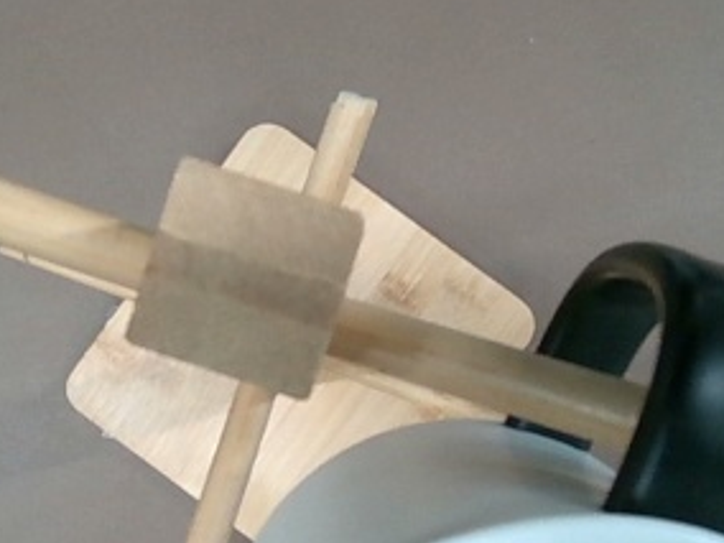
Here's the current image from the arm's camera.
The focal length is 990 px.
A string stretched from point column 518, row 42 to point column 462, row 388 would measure 361 mm.
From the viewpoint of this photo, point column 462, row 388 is 149 mm away.
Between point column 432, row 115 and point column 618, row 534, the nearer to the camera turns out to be point column 618, row 534.
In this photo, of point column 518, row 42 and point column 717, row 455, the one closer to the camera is point column 717, row 455.
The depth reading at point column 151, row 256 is 126 mm.
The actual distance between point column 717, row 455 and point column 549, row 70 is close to 394 mm.
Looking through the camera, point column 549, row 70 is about 483 mm away.
